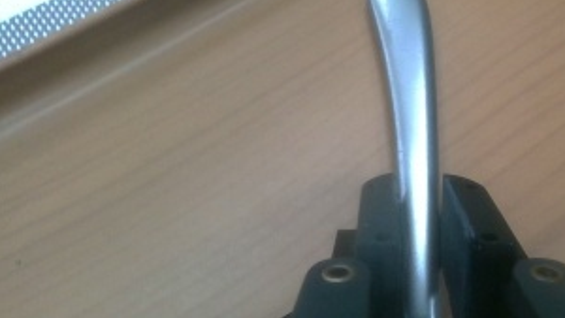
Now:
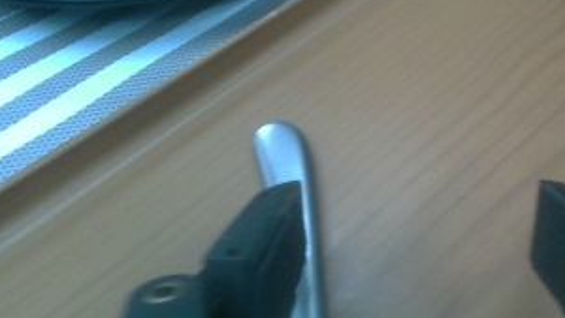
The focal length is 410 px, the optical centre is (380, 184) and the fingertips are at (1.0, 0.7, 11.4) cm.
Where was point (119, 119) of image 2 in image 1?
out of view
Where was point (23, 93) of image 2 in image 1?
out of view
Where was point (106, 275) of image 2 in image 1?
[209, 130]
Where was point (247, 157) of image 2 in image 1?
[360, 27]
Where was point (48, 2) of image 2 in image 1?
out of view
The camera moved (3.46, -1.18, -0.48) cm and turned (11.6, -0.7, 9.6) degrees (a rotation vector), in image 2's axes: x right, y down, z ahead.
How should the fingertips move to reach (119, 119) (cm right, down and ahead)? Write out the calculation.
Match in image 1: out of view, so can't triangulate
Estimated depth ≈ 13.9 cm
Right of the camera = (x - centre x) * depth / focal length = (119 - 380) * 13.9 / 410 = -8.8 cm
Down from the camera = (y - centre y) * depth / focal length = (119 - 184) * 13.9 / 410 = -2.2 cm
From the fingertips = (right, down, depth) - fingertips = (-8.8, -2.2, 13.9) - (1.0, 0.7, 11.4) = (-9.8, -2.9, 2.5) cm
Would the fingertips close on that exact spot? no
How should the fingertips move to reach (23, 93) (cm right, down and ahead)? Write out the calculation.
Match in image 1: out of view, so can't triangulate
Estimated depth ≈ 15.7 cm
Right of the camera ≈ -13.8 cm
Down from the camera ≈ -3.6 cm
From the fingertips = (right, down, depth) - fingertips = (-13.8, -3.6, 15.7) - (1.0, 0.7, 11.4) = (-14.8, -4.3, 4.3) cm
Would the fingertips close on that exact spot? no
